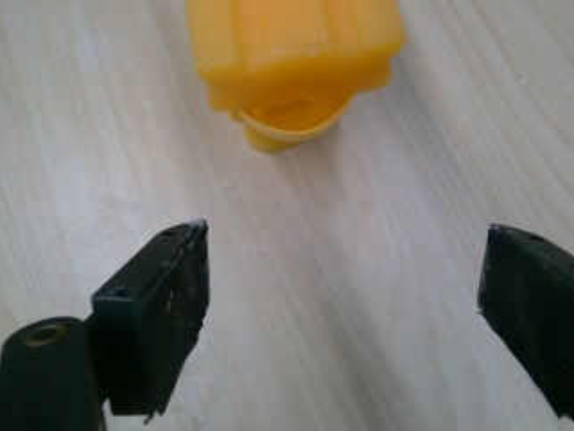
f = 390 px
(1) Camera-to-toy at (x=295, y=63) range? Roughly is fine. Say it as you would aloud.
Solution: Thirteen centimetres.
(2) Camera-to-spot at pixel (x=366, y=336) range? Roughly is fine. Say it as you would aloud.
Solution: Eighteen centimetres.
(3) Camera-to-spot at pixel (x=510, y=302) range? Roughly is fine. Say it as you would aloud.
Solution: Eight centimetres.
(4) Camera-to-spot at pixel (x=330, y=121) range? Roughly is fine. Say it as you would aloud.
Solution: Fifteen centimetres.
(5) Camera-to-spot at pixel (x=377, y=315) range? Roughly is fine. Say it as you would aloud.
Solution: Nineteen centimetres.
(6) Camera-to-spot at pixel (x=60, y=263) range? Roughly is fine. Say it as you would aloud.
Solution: Twenty centimetres.
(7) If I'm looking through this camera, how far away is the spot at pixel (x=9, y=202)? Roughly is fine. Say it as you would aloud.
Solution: Twenty-one centimetres.
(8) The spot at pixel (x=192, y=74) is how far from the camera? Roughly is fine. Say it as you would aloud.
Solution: Twenty-two centimetres.
